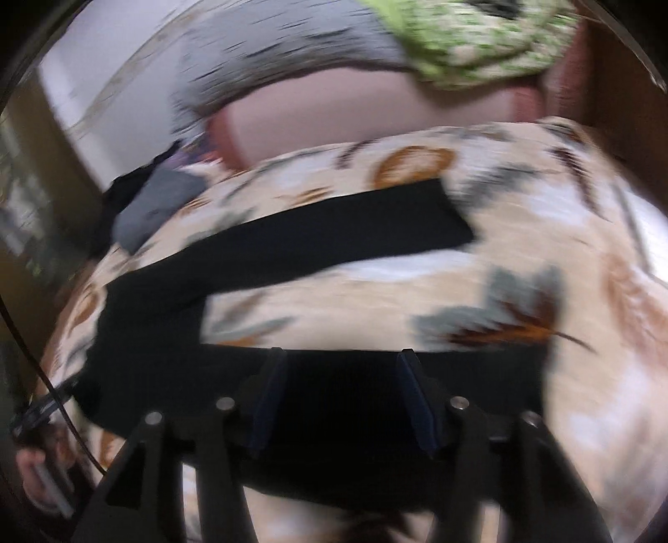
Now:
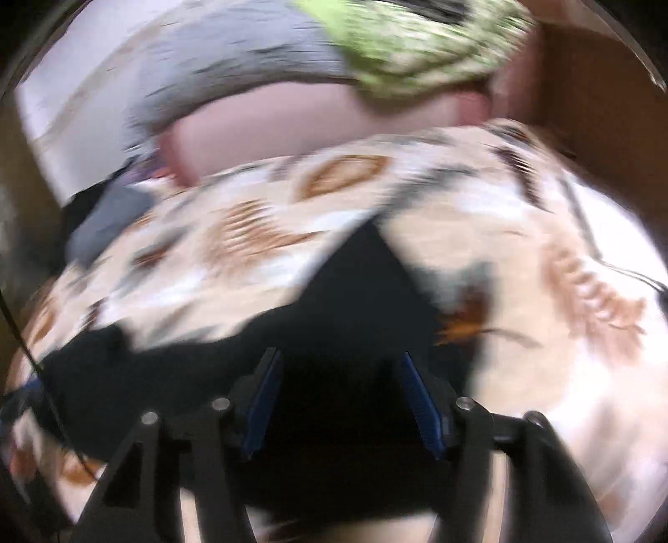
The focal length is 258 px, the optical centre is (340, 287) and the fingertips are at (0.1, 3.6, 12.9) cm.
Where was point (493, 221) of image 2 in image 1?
[559, 226]
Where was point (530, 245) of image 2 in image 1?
[592, 254]
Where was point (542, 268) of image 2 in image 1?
[602, 277]
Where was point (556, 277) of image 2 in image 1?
[613, 288]
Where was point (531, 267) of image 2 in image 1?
[593, 275]
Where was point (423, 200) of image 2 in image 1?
[494, 199]
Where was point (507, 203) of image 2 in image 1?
[571, 208]
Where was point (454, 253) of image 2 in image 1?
[526, 257]
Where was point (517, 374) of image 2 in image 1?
[578, 379]
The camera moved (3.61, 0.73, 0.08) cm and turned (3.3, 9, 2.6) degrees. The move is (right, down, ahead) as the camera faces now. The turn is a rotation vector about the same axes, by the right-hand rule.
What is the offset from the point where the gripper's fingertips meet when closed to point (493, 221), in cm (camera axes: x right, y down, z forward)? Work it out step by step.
In image 1: (559, 226)
Lens distortion: too large to triangulate
Estimated depth: about 22.8 cm
Right of the camera: about 15.9 cm
Down from the camera: about -7.0 cm
From the fingertips = (right, down, depth) - fingertips = (15.9, -7.0, 22.8) - (0.1, 3.6, 12.9) = (15.8, -10.6, 9.9) cm
If I closed now, would that point be between the fingertips? no
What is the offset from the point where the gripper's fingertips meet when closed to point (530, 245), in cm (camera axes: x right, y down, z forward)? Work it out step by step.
In image 1: (592, 254)
Lens distortion: too large to triangulate
Estimated depth: about 19.6 cm
Right of the camera: about 18.3 cm
Down from the camera: about -4.1 cm
From the fingertips = (right, down, depth) - fingertips = (18.3, -4.1, 19.6) - (0.1, 3.6, 12.9) = (18.2, -7.7, 6.7) cm
If I closed now, would that point be between the fingertips? no
